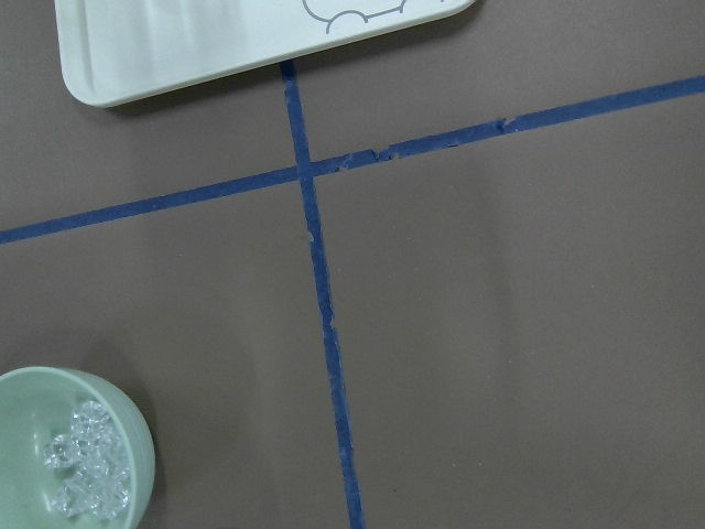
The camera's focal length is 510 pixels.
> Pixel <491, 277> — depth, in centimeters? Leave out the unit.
31.8
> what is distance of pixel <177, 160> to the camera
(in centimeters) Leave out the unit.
36.6
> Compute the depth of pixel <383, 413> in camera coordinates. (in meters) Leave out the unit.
0.329
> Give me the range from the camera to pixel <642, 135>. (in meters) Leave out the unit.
0.303
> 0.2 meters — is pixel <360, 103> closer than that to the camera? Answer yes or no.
No
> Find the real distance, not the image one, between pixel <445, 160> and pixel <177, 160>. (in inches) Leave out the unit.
7.5
